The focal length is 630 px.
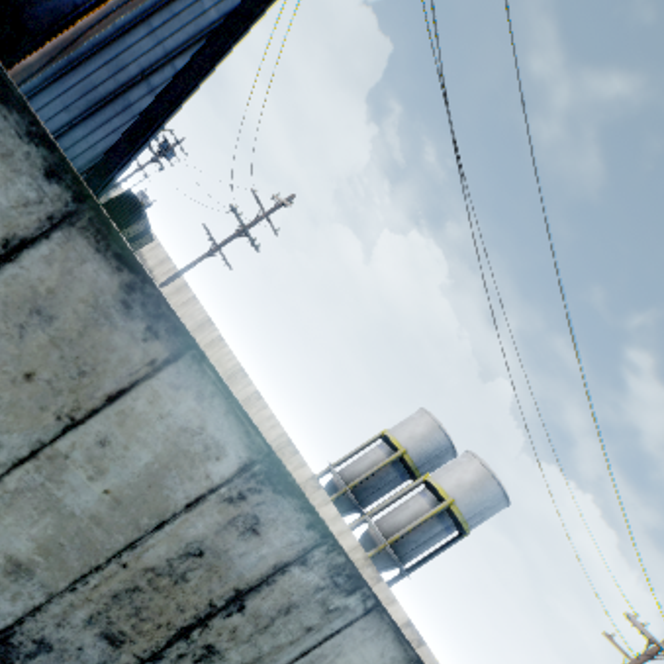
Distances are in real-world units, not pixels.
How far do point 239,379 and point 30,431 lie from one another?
42.8 m

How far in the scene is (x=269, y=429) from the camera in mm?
40241

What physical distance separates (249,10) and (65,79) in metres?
6.09

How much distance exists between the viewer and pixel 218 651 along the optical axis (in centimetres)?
582

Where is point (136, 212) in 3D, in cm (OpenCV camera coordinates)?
(-1983, -1169, 6184)

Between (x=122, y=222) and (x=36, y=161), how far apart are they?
2432 inches

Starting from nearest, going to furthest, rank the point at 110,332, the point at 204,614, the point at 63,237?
the point at 63,237
the point at 110,332
the point at 204,614

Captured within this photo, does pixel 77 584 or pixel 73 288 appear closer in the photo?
pixel 73 288

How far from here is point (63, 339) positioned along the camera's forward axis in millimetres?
4153

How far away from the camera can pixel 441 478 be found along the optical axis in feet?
127

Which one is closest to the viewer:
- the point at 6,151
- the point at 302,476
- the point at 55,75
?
the point at 6,151

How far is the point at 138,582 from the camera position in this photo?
5.14m

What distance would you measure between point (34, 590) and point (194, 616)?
1508mm

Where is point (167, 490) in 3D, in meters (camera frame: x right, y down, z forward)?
(-1.37, 1.31, 4.92)

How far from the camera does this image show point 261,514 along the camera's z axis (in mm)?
5395

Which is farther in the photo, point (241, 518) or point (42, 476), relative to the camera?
point (241, 518)

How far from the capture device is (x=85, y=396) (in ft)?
14.3

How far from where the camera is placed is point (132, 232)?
64341mm

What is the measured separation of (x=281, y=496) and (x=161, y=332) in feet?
6.31

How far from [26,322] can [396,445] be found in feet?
132

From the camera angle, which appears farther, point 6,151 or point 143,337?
point 143,337

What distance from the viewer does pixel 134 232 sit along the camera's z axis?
64861 millimetres

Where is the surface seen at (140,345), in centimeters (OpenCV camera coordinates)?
(-140, 11, 439)
